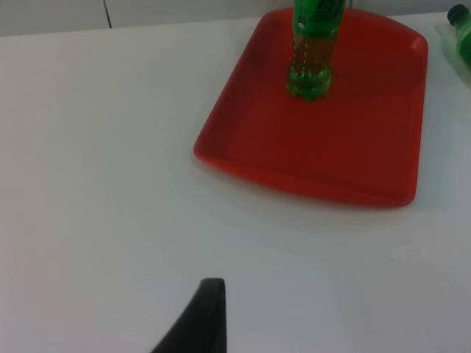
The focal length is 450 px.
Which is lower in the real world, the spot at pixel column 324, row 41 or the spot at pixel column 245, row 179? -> spot at pixel column 245, row 179
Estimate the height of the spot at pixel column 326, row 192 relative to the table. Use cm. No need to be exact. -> 2
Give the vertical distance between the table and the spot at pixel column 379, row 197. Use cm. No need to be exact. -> 2
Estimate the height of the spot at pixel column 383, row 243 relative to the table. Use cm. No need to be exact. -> 0
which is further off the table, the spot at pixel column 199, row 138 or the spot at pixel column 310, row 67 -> spot at pixel column 310, row 67
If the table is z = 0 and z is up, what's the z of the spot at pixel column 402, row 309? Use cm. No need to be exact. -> 0
